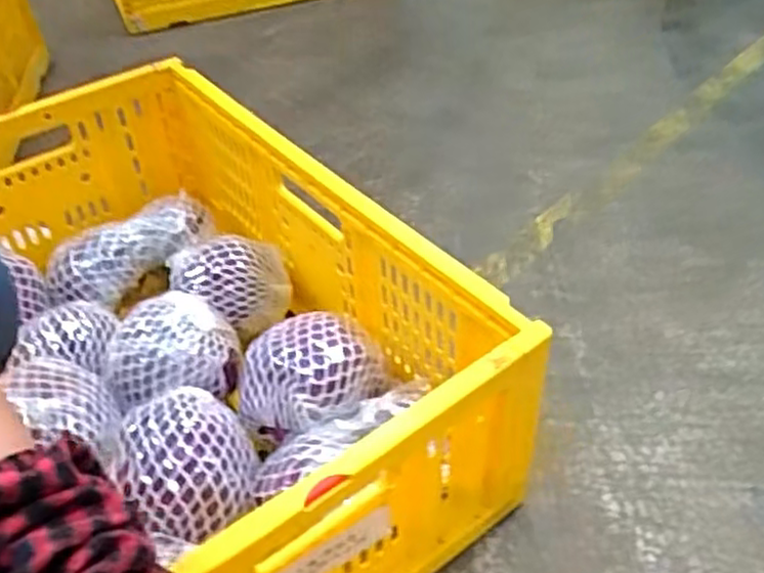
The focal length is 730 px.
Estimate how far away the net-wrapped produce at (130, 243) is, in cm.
82.1
